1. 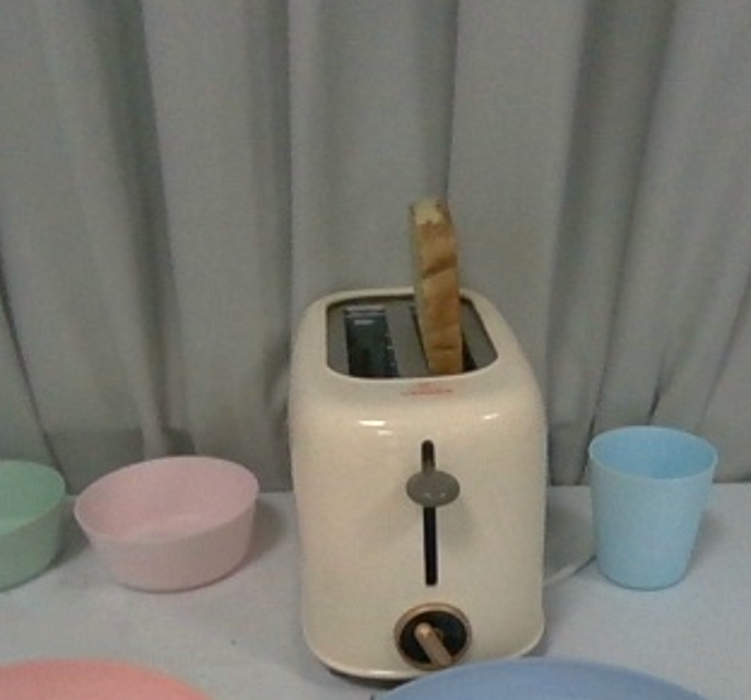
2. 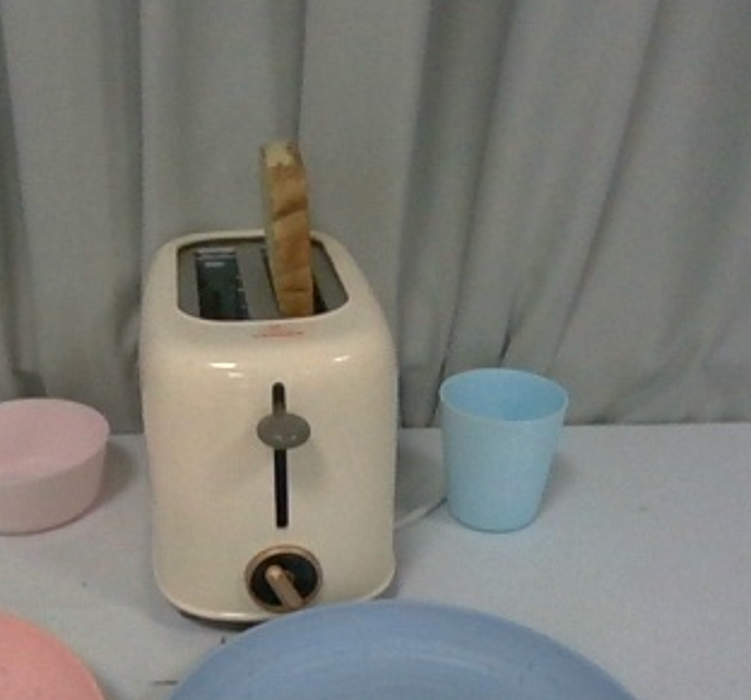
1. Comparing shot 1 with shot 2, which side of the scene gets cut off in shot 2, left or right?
left
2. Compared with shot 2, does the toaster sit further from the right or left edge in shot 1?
left
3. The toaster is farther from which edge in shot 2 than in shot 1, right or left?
right
